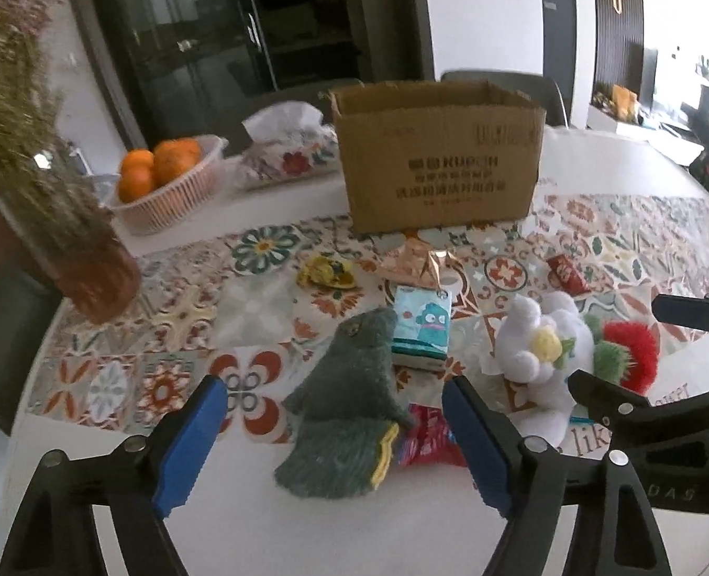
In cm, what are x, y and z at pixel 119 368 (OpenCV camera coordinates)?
(-27.9, 9.6, 30.0)

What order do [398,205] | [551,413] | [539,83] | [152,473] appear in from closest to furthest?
1. [152,473]
2. [551,413]
3. [398,205]
4. [539,83]

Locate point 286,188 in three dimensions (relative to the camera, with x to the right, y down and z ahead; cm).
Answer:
(-11.1, -16.4, 50.3)

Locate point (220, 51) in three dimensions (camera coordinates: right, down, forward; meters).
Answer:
(-0.603, -1.121, 1.111)

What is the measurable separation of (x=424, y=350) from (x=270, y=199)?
1.169 feet

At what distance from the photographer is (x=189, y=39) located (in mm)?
1026

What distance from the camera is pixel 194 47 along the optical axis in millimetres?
1066

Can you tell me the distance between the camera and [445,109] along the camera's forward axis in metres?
0.270

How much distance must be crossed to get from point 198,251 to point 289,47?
3.019 meters

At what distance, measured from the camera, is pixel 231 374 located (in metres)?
0.285

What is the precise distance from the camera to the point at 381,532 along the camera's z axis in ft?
0.597

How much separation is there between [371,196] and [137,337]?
0.330m

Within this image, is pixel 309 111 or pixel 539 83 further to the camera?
pixel 539 83

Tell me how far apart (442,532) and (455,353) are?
6.06 inches

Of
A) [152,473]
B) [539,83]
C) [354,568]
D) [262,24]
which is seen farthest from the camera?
[262,24]

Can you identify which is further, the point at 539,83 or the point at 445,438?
the point at 539,83

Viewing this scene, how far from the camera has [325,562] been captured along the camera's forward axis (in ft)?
0.553

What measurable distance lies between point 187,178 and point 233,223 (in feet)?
0.398

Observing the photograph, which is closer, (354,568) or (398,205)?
(354,568)

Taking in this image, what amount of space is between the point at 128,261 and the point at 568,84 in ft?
11.144

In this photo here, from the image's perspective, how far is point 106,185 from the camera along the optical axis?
125.5 centimetres

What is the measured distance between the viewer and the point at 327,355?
26.1 centimetres

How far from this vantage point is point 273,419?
252 millimetres
